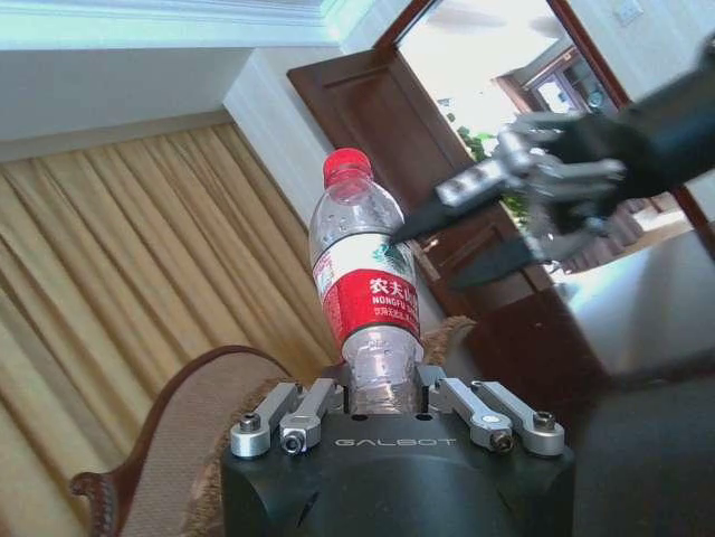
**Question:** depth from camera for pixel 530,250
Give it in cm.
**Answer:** 25cm

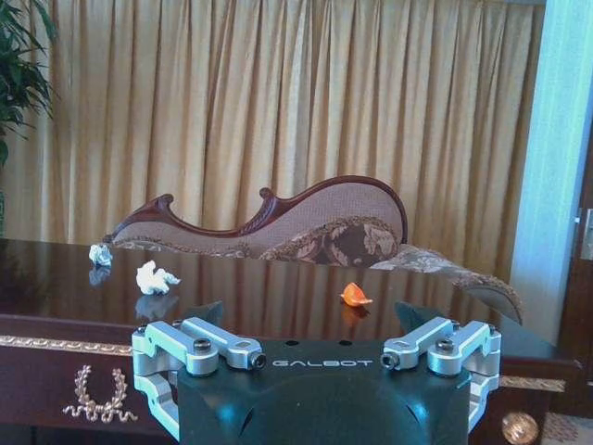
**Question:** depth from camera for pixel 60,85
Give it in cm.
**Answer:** 249cm

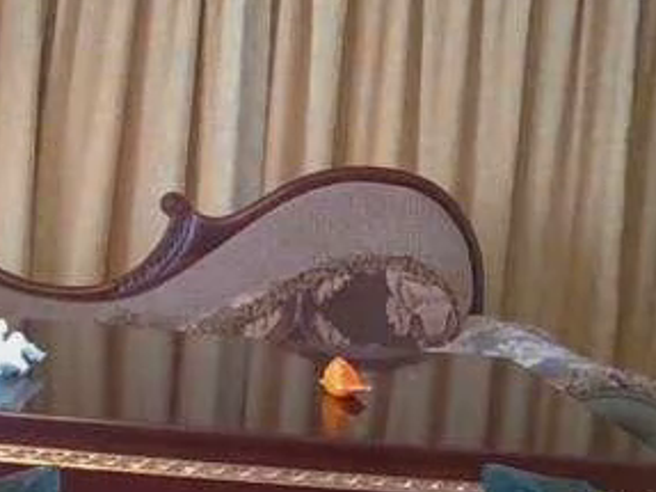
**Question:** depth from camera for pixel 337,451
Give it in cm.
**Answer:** 72cm

